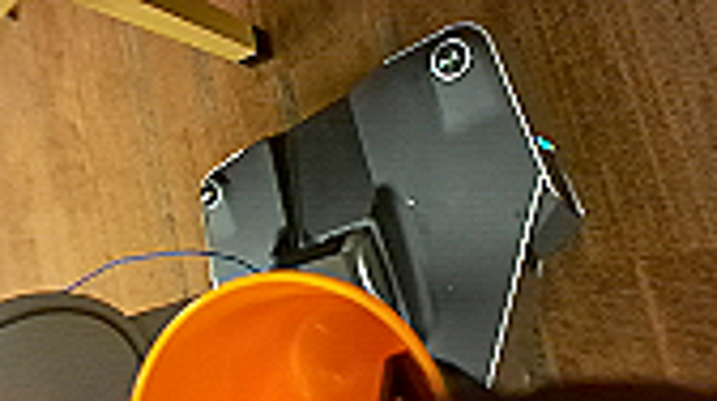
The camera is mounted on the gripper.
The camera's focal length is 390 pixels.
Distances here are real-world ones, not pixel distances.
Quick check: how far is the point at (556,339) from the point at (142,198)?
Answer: 1.378 meters.
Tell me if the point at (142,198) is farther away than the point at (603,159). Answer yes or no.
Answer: Yes.
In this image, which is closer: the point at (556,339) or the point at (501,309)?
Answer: The point at (501,309).
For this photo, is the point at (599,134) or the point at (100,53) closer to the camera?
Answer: The point at (599,134).
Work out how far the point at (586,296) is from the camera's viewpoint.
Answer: 0.708 meters.
